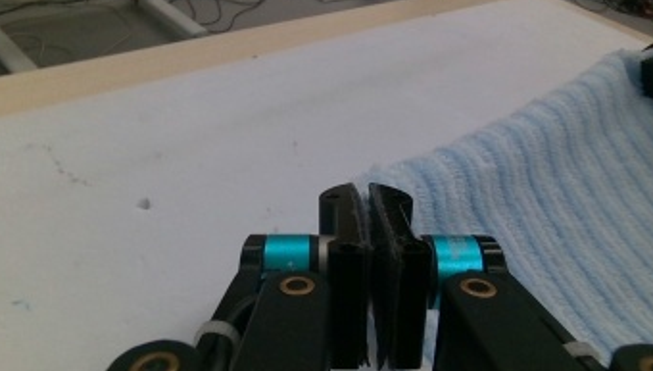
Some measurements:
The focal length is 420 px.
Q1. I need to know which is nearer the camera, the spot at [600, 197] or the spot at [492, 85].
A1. the spot at [600, 197]

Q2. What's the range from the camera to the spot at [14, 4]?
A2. approx. 1.611 meters

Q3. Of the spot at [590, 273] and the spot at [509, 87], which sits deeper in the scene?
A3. the spot at [509, 87]

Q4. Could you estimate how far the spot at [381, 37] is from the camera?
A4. approx. 0.350 meters

